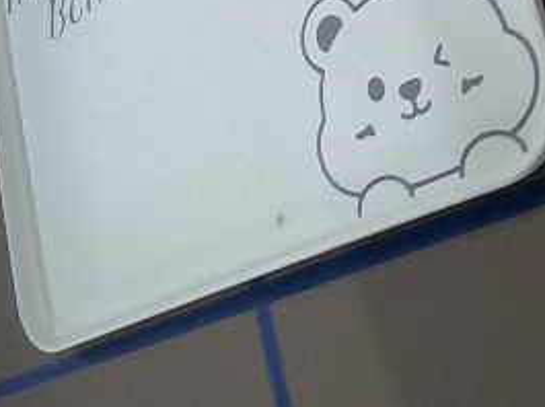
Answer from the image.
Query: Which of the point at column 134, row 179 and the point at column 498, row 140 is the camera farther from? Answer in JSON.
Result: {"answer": "point at column 134, row 179"}
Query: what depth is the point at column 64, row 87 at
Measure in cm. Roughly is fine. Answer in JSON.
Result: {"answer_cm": 58}
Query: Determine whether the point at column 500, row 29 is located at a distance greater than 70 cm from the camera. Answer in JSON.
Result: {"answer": false}
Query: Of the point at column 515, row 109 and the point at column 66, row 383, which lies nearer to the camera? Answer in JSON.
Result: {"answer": "point at column 515, row 109"}
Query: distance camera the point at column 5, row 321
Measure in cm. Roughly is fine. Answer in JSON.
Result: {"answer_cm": 63}
